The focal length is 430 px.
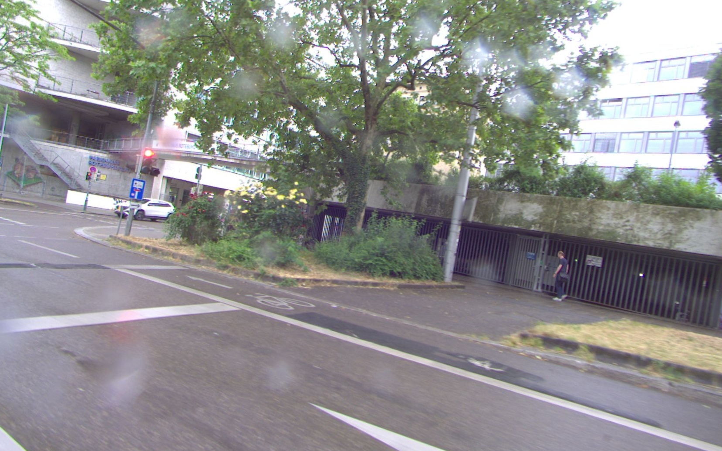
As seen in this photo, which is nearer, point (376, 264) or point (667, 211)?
point (376, 264)

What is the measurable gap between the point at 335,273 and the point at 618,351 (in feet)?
26.1

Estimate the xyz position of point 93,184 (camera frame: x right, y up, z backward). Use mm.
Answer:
(-23702, 3481, -38751)

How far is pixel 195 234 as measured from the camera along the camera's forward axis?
46.0 feet

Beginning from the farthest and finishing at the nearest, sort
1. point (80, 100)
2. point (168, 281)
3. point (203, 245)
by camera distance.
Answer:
point (80, 100) → point (203, 245) → point (168, 281)

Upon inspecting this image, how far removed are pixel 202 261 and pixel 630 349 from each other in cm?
987

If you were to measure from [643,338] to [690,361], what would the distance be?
159cm

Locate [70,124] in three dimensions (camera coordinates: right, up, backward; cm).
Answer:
(-3182, 1066, -4805)

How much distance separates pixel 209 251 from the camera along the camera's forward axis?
1159 cm

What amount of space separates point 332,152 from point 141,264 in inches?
405

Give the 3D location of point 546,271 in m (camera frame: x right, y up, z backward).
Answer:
(8.20, -1.96, -18.77)

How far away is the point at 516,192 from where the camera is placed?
19117mm

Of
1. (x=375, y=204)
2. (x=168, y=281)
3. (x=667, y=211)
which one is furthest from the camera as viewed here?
(x=375, y=204)

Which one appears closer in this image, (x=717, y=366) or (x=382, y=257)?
(x=717, y=366)

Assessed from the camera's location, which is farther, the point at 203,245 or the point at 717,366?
the point at 203,245

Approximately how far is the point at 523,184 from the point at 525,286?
4419 millimetres

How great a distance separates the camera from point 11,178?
1534 inches

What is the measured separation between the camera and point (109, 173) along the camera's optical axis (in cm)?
3908

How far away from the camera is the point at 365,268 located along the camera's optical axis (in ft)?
43.0

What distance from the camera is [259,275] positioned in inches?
411

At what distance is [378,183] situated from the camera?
80.0 feet

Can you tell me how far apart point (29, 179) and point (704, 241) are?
47.7 m

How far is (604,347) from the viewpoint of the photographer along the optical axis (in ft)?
21.5
